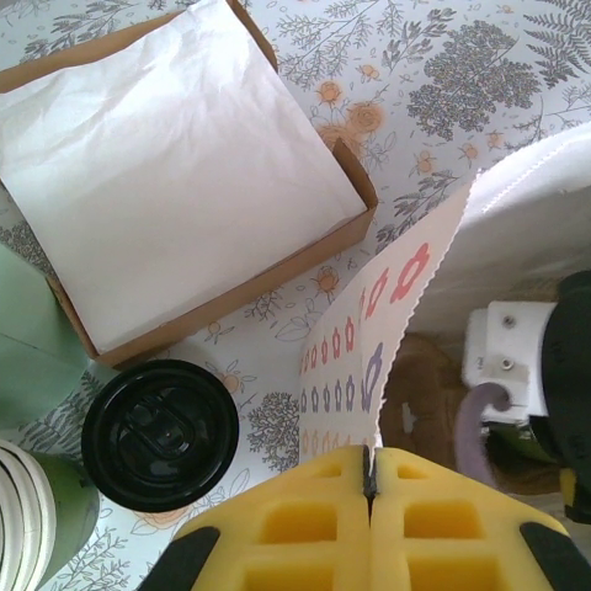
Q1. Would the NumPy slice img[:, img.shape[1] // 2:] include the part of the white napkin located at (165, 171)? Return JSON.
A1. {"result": "no"}

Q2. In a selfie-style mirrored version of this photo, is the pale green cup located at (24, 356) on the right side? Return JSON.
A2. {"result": "yes"}

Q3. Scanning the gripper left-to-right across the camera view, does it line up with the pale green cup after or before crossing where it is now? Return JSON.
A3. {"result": "before"}

